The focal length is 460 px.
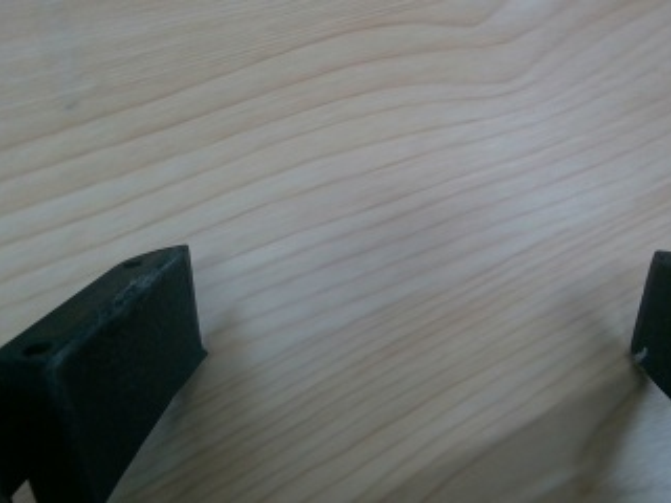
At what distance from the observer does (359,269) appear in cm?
10.8

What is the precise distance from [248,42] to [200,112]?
0.096ft

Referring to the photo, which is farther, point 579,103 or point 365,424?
point 579,103

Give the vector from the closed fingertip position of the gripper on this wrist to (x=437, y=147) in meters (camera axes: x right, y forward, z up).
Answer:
(0.008, 0.009, 0.036)

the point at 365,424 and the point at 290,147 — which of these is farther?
the point at 290,147

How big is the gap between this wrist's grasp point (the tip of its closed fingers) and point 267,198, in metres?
0.042

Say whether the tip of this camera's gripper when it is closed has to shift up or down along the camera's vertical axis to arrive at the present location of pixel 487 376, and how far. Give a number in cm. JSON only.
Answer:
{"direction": "down", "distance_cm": 1.9}

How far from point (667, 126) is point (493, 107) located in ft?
0.159

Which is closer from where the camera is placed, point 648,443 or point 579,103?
point 648,443

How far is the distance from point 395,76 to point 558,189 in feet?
0.187

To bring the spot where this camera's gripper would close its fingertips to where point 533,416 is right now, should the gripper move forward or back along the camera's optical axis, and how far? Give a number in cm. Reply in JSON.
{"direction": "back", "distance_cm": 2.2}

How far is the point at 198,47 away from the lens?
0.143 meters

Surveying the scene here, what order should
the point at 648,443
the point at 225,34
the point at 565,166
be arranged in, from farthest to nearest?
1. the point at 225,34
2. the point at 565,166
3. the point at 648,443

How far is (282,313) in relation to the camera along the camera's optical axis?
10.5 centimetres

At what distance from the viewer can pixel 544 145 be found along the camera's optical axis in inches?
4.68

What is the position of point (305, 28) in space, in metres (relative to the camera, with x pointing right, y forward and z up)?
(-0.009, 0.143, 0.070)

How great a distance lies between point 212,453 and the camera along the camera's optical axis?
9.3 centimetres

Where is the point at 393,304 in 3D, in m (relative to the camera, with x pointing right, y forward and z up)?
(0.013, 0.103, -0.012)

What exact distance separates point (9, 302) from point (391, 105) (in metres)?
0.107

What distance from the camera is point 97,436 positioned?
0.210 ft

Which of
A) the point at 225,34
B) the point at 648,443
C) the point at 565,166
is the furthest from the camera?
the point at 225,34

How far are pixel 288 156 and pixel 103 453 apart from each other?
0.081m

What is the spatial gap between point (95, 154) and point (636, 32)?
0.164 m

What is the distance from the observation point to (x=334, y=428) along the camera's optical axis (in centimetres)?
9.3

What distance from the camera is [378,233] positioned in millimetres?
111

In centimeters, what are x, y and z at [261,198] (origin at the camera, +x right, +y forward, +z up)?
(-1.9, 11.8, 1.4)

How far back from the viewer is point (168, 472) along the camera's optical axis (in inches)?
3.63
